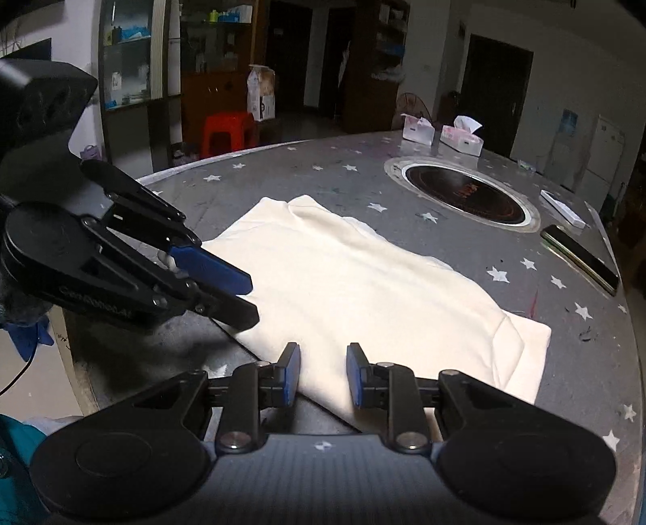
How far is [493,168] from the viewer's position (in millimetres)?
675

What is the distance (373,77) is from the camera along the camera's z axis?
3.23 metres

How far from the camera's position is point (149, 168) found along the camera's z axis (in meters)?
1.68

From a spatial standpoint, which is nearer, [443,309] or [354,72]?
[443,309]

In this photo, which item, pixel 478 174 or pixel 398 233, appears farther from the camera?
pixel 478 174

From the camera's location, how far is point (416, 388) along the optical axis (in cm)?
8.0

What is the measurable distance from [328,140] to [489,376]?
0.60 meters

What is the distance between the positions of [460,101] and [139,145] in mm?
4429

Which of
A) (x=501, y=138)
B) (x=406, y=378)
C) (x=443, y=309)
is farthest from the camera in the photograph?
(x=501, y=138)

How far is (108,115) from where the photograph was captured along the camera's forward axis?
112.9 centimetres

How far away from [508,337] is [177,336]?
22.8cm

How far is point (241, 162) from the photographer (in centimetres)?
45.4

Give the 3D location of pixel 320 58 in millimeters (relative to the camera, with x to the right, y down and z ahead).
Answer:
(-30, -3521, 3850)

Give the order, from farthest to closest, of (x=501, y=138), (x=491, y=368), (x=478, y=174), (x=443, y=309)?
(x=501, y=138), (x=478, y=174), (x=443, y=309), (x=491, y=368)

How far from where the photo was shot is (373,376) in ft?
0.33

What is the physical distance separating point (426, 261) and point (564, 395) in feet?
0.54

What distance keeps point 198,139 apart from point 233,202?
1.88 metres

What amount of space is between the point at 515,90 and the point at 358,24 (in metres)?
2.49

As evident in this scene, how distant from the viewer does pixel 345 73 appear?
3346 millimetres

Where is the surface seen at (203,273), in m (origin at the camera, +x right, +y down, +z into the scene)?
(-0.075, -0.003, 0.179)

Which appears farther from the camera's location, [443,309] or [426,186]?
[426,186]

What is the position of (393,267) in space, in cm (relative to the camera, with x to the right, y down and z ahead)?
(5.6, -0.9, 23.3)

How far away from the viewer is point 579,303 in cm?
25.7
